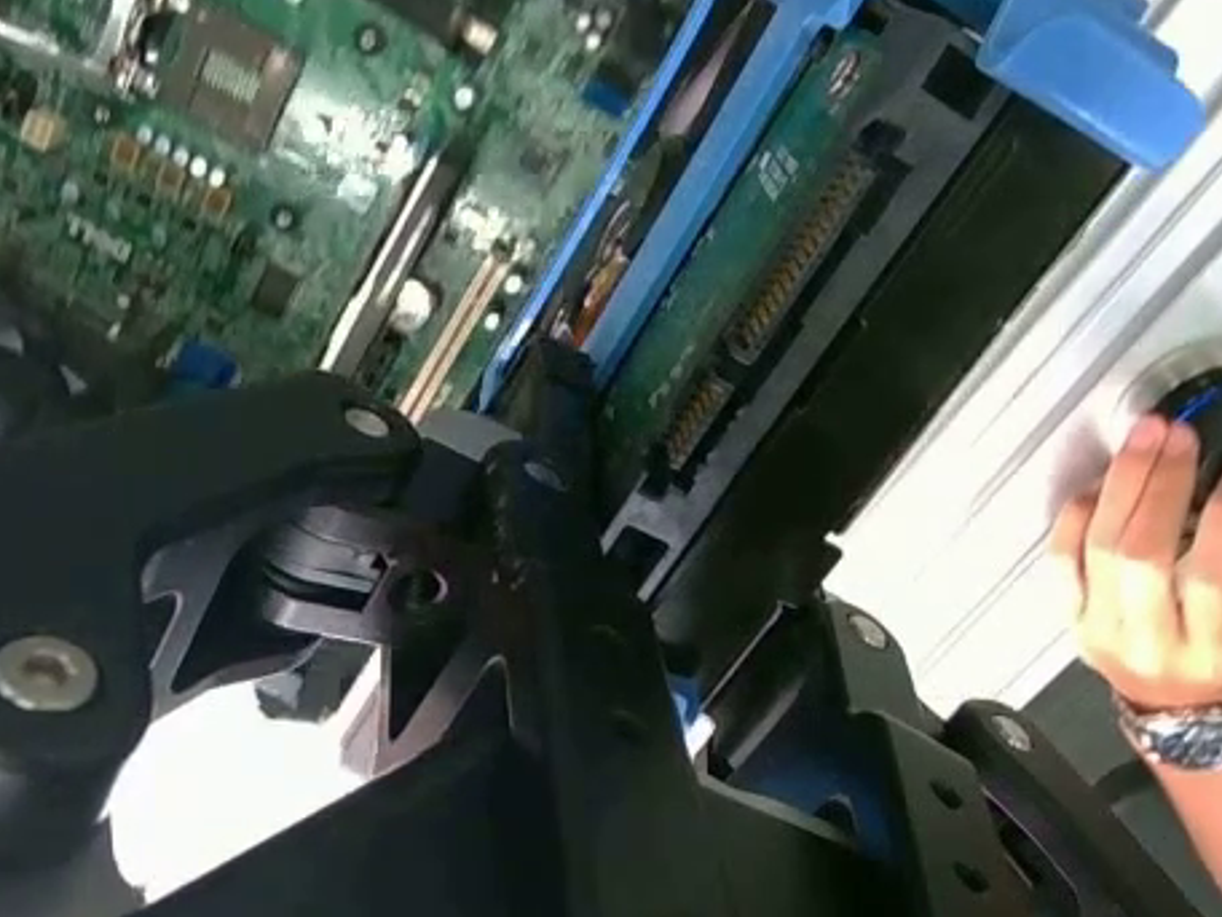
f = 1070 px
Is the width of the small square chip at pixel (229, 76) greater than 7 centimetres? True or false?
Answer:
False
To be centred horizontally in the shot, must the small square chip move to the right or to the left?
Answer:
Right
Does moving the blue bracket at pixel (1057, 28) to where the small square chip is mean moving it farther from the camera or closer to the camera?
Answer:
Farther
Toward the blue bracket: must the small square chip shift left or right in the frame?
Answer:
Right
